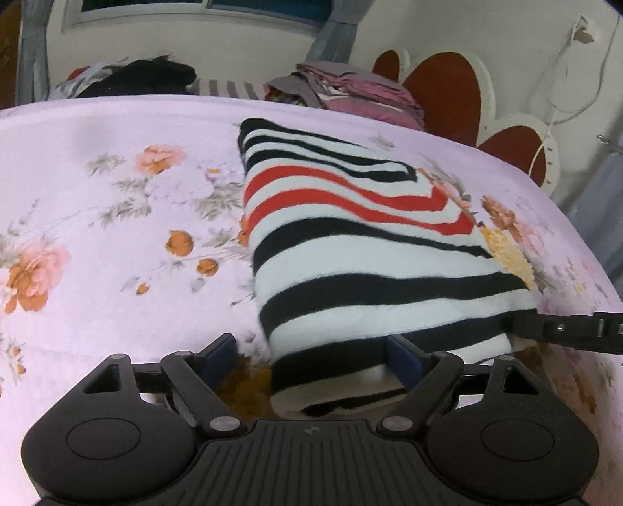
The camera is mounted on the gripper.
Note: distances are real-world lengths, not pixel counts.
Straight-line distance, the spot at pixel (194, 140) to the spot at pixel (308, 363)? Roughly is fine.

297 mm

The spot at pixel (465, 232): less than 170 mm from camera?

No

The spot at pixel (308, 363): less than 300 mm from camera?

Yes

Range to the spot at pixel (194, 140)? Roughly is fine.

315 mm

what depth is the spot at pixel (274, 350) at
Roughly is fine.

144 mm

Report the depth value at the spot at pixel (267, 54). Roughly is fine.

1476 mm

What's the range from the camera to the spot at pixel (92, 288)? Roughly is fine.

153 mm

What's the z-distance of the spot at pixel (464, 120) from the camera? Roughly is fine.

1071 mm

